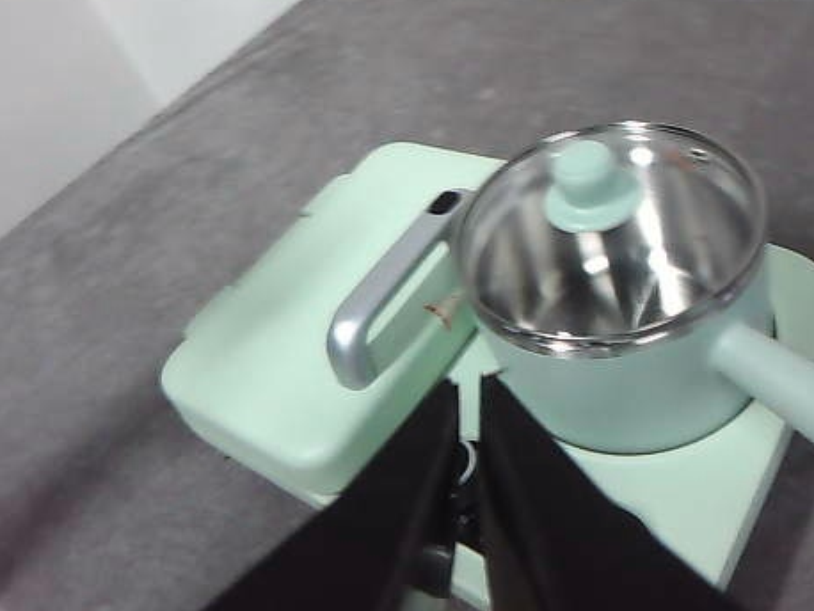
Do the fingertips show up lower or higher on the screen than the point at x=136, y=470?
Higher
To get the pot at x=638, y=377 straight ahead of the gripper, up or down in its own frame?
Down
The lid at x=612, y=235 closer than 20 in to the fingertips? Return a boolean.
True
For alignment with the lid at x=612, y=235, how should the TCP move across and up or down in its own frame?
Right: 2.8 in, down: 3.2 in
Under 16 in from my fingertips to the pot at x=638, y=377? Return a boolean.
True
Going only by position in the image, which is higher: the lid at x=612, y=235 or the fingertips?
The lid at x=612, y=235
